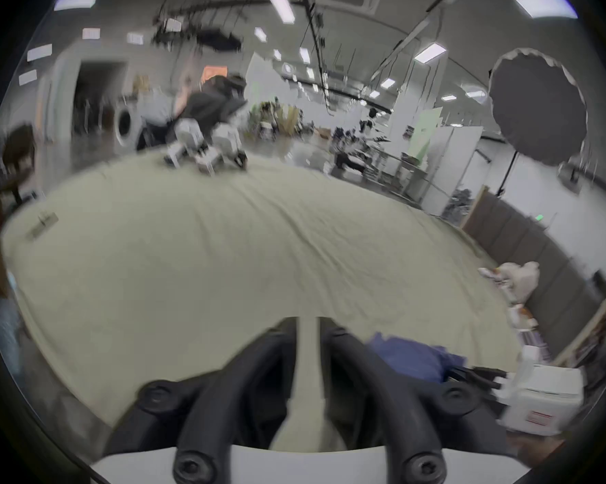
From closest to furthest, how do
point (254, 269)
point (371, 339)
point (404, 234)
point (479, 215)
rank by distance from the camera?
point (371, 339) < point (254, 269) < point (404, 234) < point (479, 215)

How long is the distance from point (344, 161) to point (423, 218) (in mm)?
3264

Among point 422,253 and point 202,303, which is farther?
point 422,253

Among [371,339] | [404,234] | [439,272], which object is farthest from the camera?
[404,234]

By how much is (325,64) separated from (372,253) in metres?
8.232

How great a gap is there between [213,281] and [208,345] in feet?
0.327

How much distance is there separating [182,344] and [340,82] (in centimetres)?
832.9

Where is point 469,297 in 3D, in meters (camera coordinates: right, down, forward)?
(0.491, 0.172, 0.417)

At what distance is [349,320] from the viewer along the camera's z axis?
10.79 inches

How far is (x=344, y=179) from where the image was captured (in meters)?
3.340

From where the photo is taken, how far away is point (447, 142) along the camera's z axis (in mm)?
2572

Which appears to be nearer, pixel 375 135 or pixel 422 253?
pixel 422 253

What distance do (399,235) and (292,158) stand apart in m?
3.510

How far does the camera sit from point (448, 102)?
4.401m

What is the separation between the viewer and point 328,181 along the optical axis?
902 millimetres

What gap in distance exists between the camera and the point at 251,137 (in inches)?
187.74

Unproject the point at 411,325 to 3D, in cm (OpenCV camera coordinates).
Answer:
(19.3, 15.3, 29.2)

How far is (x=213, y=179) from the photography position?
56.1 centimetres

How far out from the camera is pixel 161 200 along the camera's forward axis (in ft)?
1.279

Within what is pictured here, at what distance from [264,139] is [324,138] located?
2.731 metres

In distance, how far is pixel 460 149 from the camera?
2.131 m

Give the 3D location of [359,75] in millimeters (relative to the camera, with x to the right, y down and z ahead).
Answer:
(2072, -6279, 5307)
